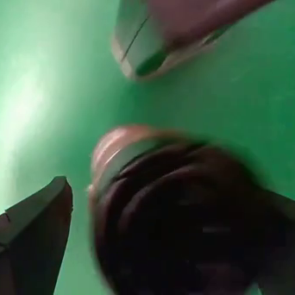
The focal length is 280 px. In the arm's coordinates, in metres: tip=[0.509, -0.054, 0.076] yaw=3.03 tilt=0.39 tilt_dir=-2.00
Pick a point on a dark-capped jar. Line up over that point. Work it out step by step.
Dark-capped jar: pixel (167, 213)
Spot straight below the gripper: (148, 191)
Error right in the picture ≈ -0.003 m
Error up in the picture ≈ -0.001 m
Picture right, in the arm's axes = (cos(yaw), sin(yaw)) = (cos(3.03), sin(3.03)) = (-0.994, 0.111)
Picture up, in the arm's axes = (-sin(yaw), cos(yaw)) = (-0.111, -0.994)
Move = error right × picture right + error up × picture up = -0.003 × (-0.994, 0.111) + (-0.001) × (-0.111, -0.994) = (0.003, 0.001) m
New position = tip + move = (0.509, -0.054) + (0.003, 0.001) = (0.512, -0.053) m
Distance to move = √(0.003² + 0.001²) = 0.003 m
Already lined up (within 0.02 m)? 0.003 < 0.02, so yes
